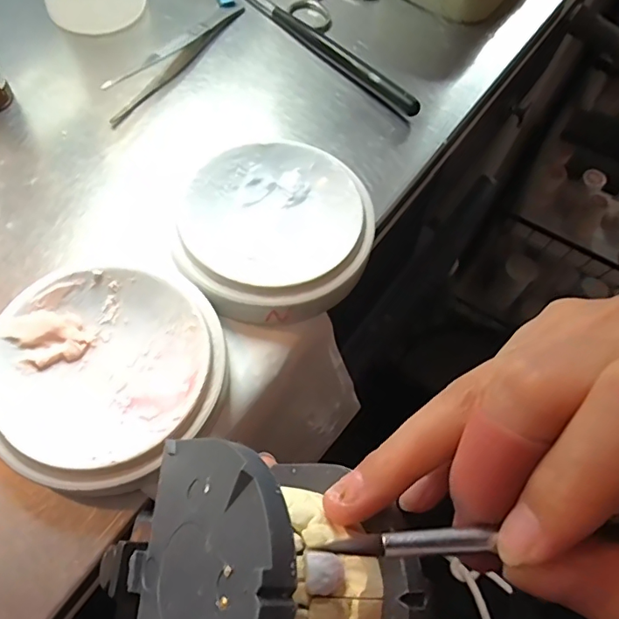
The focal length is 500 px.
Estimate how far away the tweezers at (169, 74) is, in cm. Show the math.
Edges: (113, 128), (237, 8)
True size across the view: about 9.9 cm
Size in pixels = sqrt((237 - 113)^2 + (128 - 8)^2) = 173 px
Distance = focal length * true size / size in pixels = 500 * 9.9 / 173 = 28.6 cm
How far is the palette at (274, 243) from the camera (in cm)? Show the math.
Edges: (175, 227), (375, 227)
True size across the view: about 9.1 cm
Size in pixels = 375 - 175 = 200 px
Distance = focal length * true size / size in pixels = 500 * 9.1 / 200 = 22.8 cm
